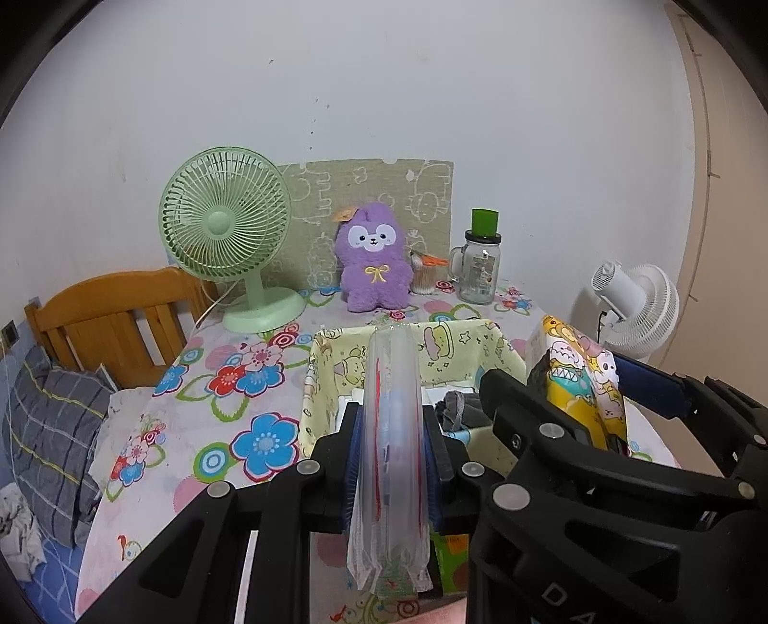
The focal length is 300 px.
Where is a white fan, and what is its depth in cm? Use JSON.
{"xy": [634, 312], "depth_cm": 58.6}
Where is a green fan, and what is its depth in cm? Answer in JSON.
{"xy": [226, 230], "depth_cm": 35.7}
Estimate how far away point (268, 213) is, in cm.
37.6
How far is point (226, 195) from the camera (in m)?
0.336
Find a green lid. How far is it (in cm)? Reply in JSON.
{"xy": [485, 222], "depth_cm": 50.1}
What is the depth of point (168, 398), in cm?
34.2
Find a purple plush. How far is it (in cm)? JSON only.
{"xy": [373, 259], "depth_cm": 52.9}
